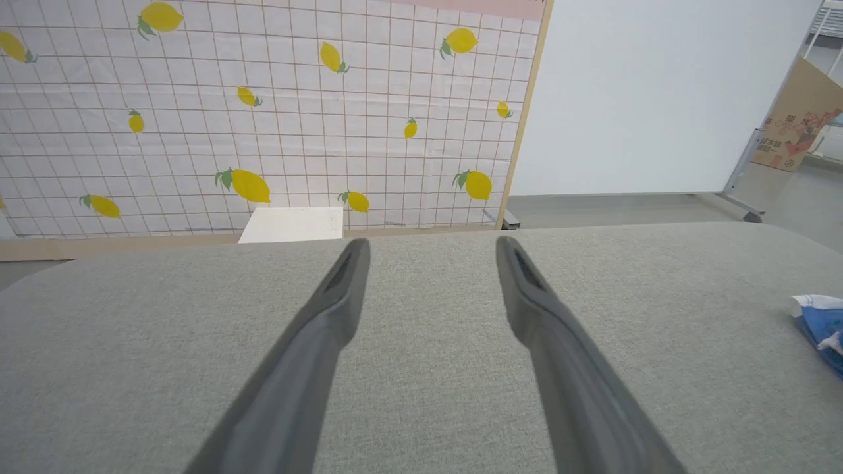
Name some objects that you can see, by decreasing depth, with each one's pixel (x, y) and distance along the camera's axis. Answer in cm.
white board: [639, 96], 108.6 cm
white board: [265, 224], 77.8 cm
lemon print curtain: [126, 118], 66.1 cm

